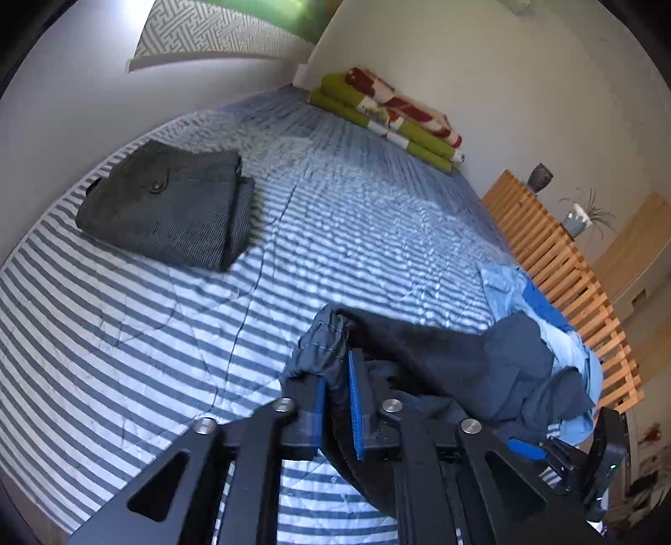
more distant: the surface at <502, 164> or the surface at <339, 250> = surface at <502, 164>
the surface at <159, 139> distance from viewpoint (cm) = 41.2
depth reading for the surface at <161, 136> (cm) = 42.1
